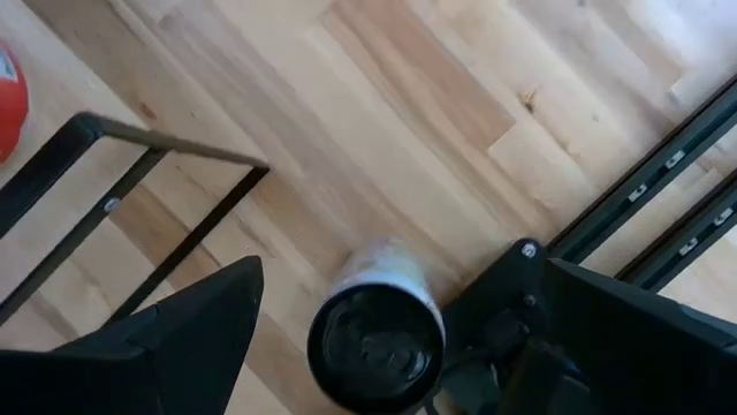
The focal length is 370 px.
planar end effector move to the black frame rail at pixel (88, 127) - Left 4.1 in; up 1.5 in
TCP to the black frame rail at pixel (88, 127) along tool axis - 1.1 in
